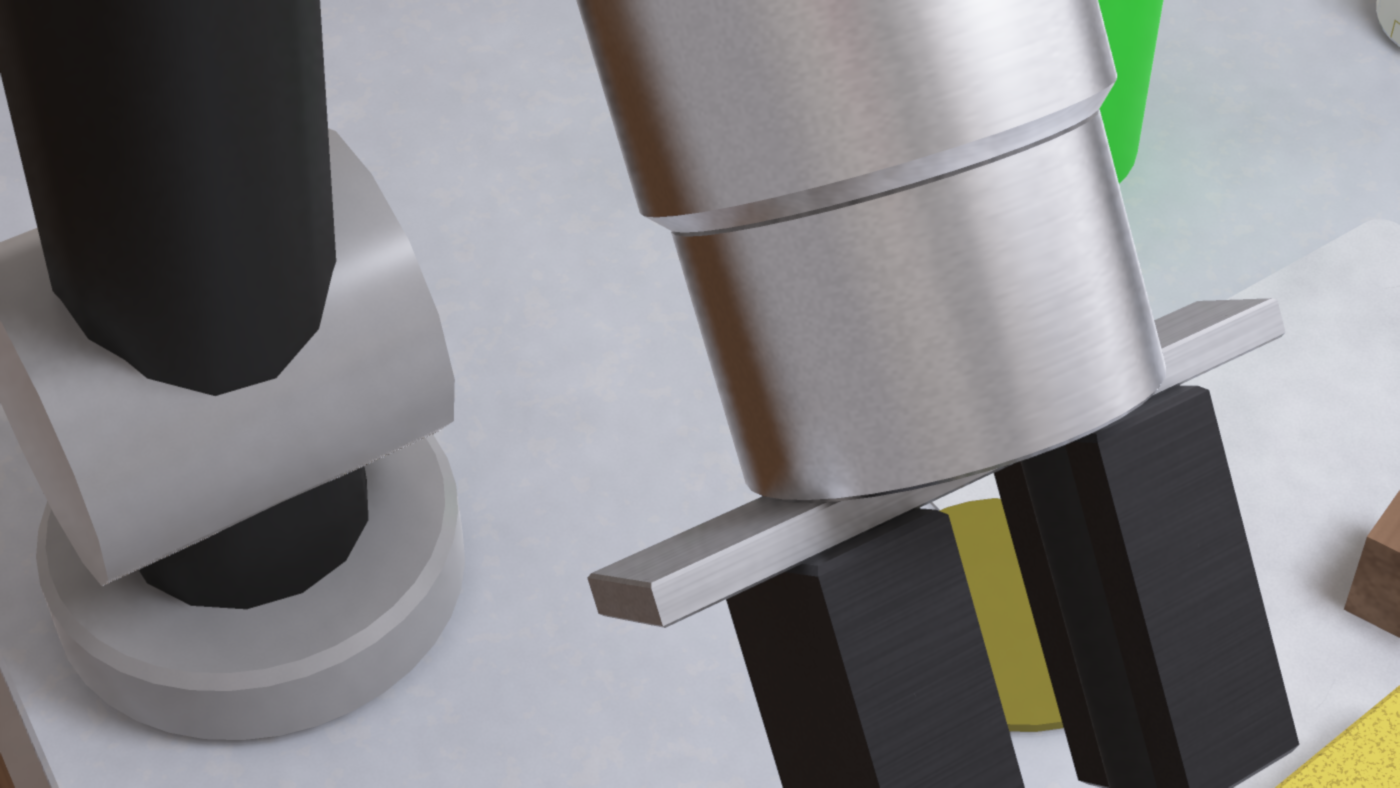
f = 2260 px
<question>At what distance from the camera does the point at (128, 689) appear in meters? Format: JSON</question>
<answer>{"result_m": 0.726}</answer>
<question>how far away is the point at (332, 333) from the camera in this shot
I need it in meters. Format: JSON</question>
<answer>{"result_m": 0.665}</answer>
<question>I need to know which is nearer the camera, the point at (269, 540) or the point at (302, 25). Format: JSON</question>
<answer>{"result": "point at (302, 25)"}</answer>
